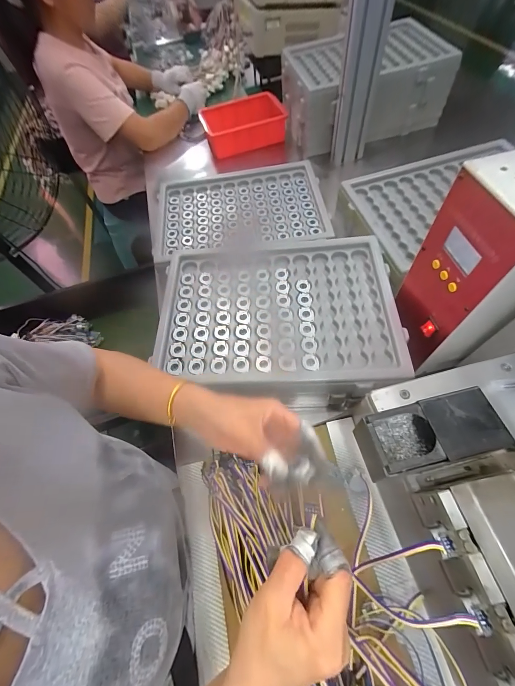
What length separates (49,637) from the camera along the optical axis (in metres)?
0.160

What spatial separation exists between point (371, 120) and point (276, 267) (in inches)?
24.08

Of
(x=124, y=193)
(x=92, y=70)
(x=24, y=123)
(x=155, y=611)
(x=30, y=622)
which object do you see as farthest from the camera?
(x=24, y=123)

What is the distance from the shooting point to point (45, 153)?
59.52 inches

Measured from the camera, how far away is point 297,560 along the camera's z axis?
0.656ft

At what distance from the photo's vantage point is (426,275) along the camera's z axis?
1.295 ft

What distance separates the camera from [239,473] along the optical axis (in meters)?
0.388

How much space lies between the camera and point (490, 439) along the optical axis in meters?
0.243

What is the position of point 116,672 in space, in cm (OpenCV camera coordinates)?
(-8.7, 20.3, 17.8)

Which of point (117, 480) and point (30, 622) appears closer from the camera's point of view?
point (30, 622)

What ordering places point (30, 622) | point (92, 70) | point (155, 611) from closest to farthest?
point (30, 622)
point (155, 611)
point (92, 70)

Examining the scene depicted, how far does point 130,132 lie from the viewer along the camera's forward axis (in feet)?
3.021

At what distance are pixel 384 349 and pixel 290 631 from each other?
36.4 centimetres

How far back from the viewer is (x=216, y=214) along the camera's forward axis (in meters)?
0.702

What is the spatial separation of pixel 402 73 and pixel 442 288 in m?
0.741

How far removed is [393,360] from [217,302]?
301mm

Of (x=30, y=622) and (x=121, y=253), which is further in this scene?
(x=121, y=253)

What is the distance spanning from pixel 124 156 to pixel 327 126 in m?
0.711

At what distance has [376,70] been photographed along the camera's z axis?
0.697 meters

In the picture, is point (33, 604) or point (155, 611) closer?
point (33, 604)

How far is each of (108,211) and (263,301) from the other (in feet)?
3.888

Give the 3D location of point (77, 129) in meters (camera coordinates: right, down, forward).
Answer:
(-0.612, -0.727, 0.982)

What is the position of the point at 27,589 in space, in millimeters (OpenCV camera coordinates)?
(-134, 144, 167)
